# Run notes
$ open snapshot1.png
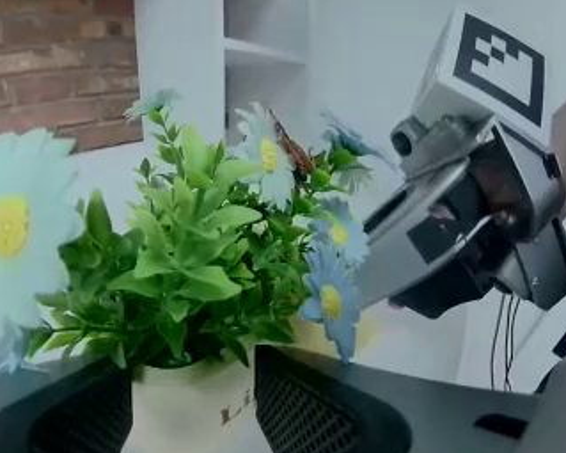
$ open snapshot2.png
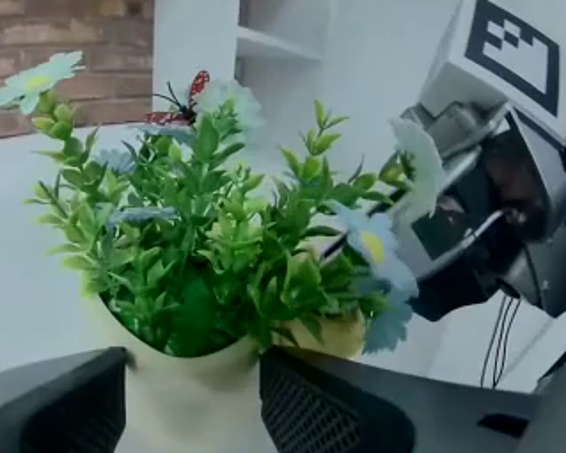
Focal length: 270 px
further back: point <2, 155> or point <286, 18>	point <286, 18>
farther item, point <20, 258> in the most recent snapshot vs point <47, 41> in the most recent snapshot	point <47, 41> in the most recent snapshot
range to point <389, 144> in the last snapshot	55.5 centimeters
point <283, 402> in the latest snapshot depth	8.6 centimeters
